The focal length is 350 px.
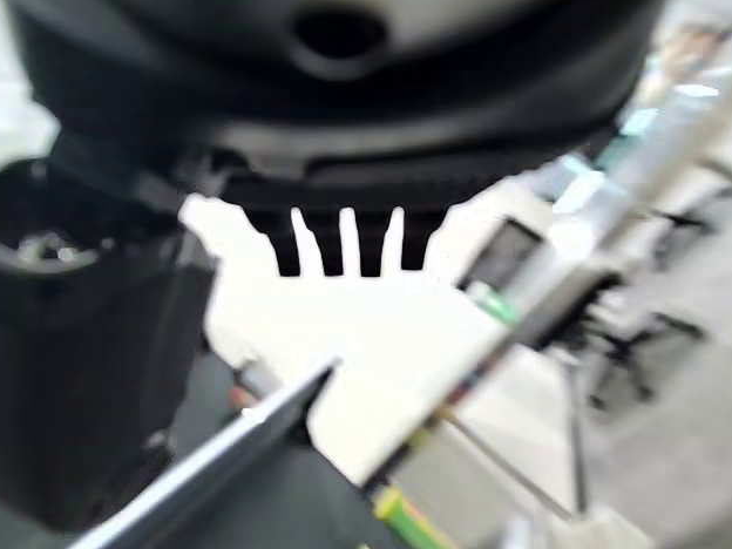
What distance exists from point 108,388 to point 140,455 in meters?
0.026

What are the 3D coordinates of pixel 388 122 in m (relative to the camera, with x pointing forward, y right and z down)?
(0.049, 0.003, -0.021)

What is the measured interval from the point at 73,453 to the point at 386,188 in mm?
79

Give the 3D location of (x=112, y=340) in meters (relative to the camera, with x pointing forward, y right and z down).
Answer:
(0.060, -0.043, 0.011)

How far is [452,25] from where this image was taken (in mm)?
41

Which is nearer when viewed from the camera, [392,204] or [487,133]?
[487,133]

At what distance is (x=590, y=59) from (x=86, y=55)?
62 millimetres

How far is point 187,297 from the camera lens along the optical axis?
0.228ft

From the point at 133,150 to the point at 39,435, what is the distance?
2.09 inches

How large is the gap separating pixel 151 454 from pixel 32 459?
0.024 meters

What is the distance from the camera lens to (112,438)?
2.74 inches

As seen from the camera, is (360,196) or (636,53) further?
(360,196)

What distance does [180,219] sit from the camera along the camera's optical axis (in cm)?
6.4

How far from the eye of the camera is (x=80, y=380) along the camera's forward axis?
0.196 ft

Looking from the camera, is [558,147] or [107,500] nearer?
[558,147]

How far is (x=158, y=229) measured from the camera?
0.061m

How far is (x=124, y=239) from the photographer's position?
0.057 meters

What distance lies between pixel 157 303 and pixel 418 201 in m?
0.052

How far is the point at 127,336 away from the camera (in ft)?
0.202

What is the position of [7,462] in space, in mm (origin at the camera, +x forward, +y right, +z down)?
(63, -67, 35)

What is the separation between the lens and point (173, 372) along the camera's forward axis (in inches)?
2.99
